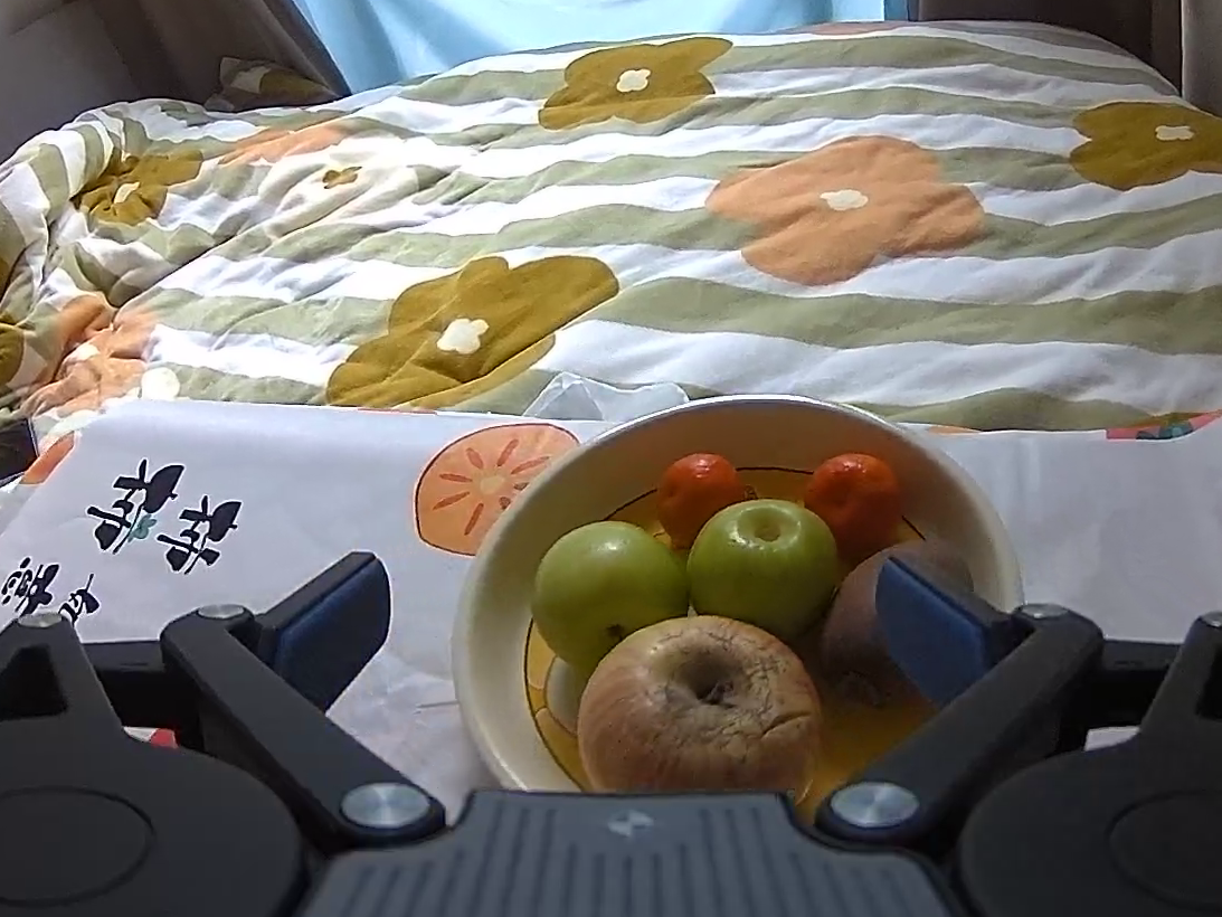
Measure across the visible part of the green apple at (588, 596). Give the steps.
Physical size ≈ 5.5 cm
Endpoints: (537, 628), (667, 547)
Size in the image = √((667 − 537)² + (628 − 547)²) = 153 px
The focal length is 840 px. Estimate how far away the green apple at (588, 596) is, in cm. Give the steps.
Depth = focal length × physical size ÷ size in the image = 840 × 5.5 ÷ 153 = 30.2 cm
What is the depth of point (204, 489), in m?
0.435
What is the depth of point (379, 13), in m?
1.631
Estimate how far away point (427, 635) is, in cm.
33.4
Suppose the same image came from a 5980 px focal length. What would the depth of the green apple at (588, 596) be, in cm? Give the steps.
Depth = focal length × physical size ÷ size in the image = 5980 × 5.5 ÷ 153 = 215.0 cm
